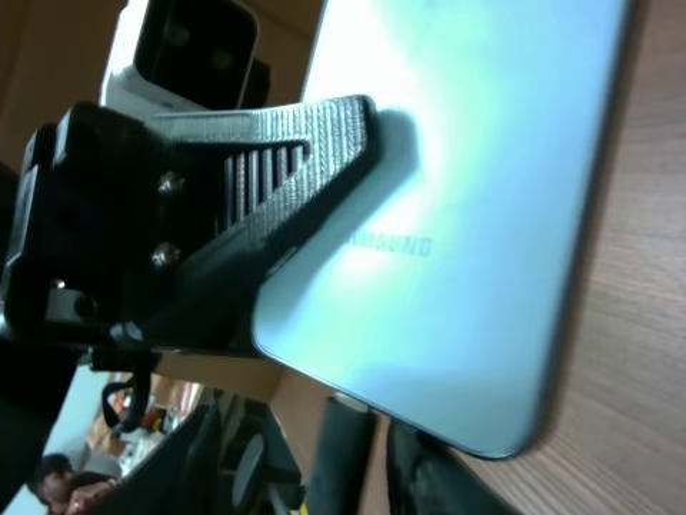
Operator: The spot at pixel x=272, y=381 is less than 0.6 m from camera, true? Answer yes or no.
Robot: No.
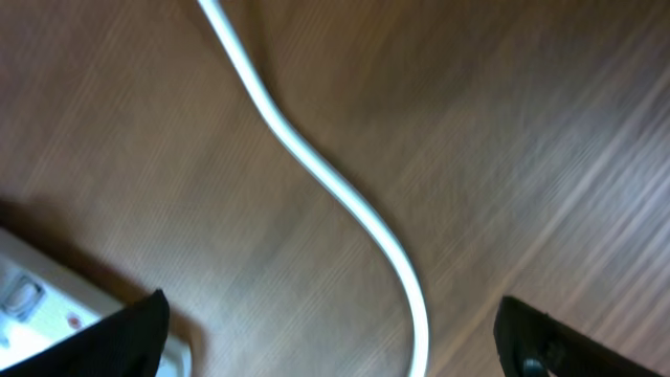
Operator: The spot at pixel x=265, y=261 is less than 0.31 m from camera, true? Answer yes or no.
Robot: Yes.
